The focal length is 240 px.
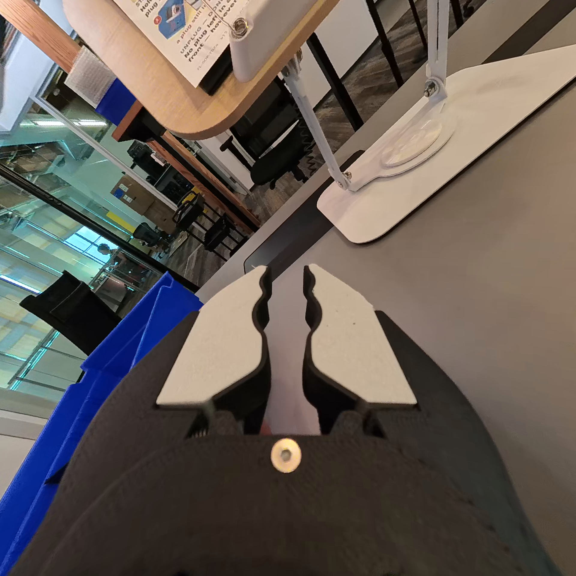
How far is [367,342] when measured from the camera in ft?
0.260

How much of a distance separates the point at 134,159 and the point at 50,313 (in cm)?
516.6

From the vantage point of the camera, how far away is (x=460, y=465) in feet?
0.167

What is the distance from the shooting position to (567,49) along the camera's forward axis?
0.196 metres

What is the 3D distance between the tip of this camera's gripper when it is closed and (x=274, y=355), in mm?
123

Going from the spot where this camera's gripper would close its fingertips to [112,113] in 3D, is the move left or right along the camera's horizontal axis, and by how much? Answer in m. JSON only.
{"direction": "left", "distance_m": 0.829}

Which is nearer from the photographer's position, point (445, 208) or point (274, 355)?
point (445, 208)

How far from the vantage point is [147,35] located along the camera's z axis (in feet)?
0.615

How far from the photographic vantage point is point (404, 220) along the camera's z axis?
220mm

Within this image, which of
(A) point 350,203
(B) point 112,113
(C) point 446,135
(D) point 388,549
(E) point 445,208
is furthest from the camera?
(B) point 112,113

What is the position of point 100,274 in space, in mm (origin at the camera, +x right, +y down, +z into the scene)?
(-3852, -274, 4961)

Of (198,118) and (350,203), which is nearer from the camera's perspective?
(198,118)

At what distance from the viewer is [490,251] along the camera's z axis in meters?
0.155

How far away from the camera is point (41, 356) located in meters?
3.906

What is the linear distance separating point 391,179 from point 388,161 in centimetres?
2.7

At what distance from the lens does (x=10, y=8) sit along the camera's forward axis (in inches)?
60.65

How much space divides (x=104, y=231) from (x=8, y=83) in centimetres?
293.1

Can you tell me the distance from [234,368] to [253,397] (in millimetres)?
10

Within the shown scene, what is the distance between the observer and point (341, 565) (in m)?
0.037

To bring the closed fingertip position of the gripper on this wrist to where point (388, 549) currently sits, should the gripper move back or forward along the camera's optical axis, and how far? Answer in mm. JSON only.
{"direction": "back", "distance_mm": 104}

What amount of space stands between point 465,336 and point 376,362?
0.328 ft

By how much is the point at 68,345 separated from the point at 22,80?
3.798 meters

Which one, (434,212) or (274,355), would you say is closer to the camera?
(434,212)

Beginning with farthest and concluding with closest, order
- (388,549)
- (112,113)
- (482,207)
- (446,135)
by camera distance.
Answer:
(112,113)
(446,135)
(482,207)
(388,549)

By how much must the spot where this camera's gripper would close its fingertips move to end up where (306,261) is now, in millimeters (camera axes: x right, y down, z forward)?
(22, -21, 149)

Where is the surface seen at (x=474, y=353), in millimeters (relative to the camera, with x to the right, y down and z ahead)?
(101, 35, 131)

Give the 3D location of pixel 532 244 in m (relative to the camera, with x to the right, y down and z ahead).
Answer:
(0.143, -0.026, 0.141)
